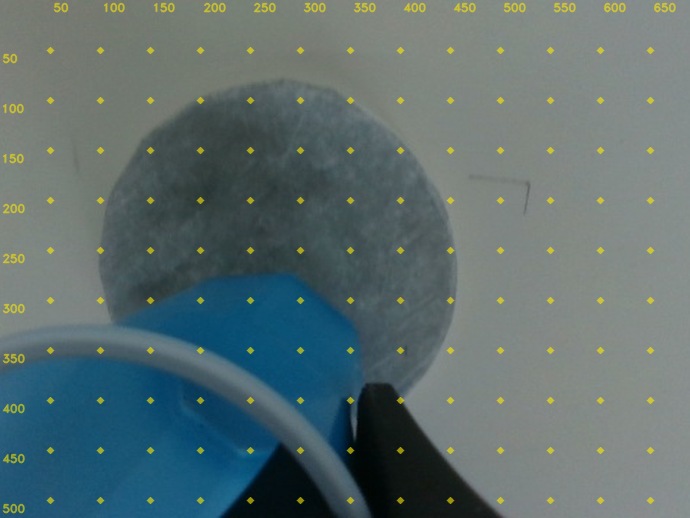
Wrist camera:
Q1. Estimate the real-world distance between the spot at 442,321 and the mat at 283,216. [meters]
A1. 0.047

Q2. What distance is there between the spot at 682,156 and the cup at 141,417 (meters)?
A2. 0.136

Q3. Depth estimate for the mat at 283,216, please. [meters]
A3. 0.146

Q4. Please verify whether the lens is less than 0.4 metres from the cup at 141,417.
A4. yes

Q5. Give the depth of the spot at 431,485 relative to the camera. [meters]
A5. 0.083

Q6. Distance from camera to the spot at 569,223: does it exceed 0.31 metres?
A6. no

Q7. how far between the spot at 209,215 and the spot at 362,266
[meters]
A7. 0.037

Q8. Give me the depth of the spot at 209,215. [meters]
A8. 0.147

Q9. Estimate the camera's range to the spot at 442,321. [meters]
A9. 0.159

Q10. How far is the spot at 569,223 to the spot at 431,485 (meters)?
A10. 0.093

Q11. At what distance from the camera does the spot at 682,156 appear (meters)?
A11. 0.154

